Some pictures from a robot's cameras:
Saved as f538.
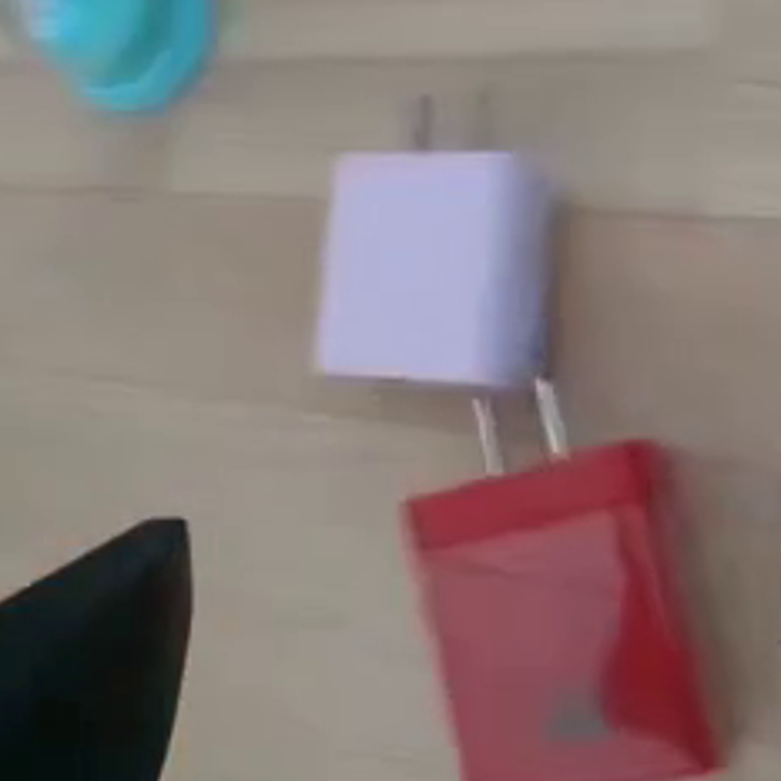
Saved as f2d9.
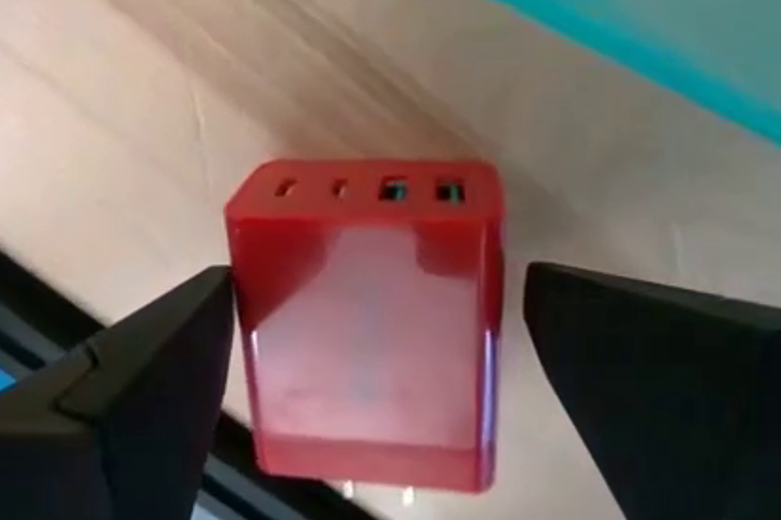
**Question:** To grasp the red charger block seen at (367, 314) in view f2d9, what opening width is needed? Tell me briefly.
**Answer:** I'd put it at 4.3 cm.

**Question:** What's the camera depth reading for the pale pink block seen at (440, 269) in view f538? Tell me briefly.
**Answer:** Close to 19.9 cm.

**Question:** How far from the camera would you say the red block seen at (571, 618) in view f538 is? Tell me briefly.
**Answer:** That's 18.0 cm.

